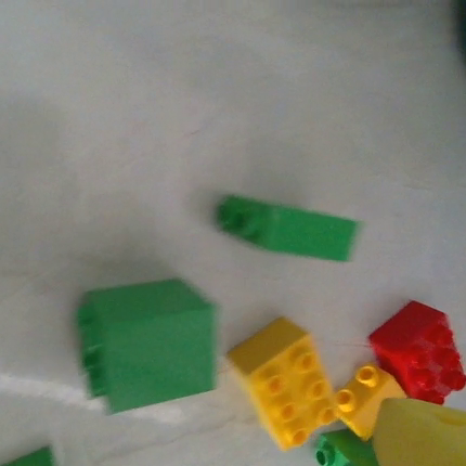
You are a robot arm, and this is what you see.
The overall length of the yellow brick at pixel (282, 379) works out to 5.1 cm.
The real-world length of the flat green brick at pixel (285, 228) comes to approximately 5.0 cm.
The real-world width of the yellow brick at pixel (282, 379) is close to 3.3 cm.
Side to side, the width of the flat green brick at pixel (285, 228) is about 1.5 cm.
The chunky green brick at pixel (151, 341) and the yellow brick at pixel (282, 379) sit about 6.4 cm from each other.
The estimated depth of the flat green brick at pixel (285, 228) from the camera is 13.9 cm.
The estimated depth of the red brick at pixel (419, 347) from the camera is 19.7 cm.
